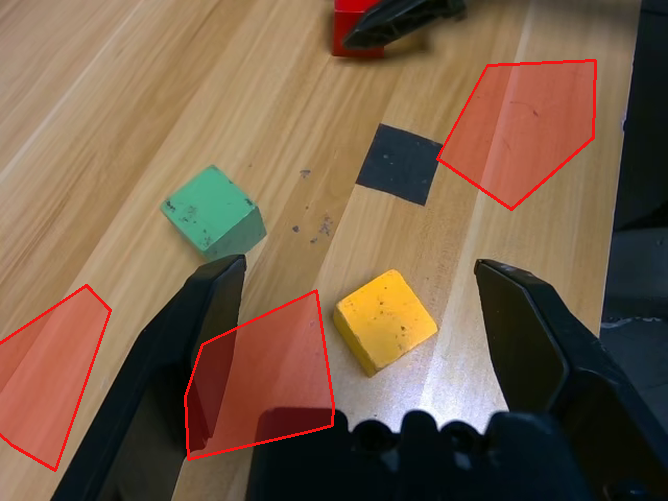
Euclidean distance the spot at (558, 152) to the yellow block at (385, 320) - 195 millimetres
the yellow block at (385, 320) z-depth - 209 millimetres
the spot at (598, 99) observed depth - 314 millimetres
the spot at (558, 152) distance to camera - 296 millimetres
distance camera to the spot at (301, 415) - 64 millimetres
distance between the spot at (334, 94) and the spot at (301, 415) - 287 millimetres
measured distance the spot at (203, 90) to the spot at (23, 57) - 145 millimetres
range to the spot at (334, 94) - 310 millimetres
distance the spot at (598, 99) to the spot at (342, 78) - 199 millimetres
